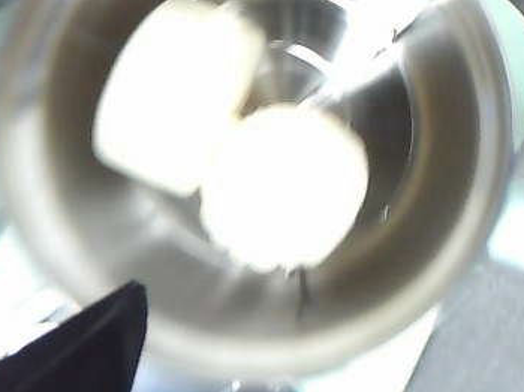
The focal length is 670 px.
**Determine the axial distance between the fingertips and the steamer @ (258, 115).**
96 mm

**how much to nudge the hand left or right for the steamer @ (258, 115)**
Left 31 mm

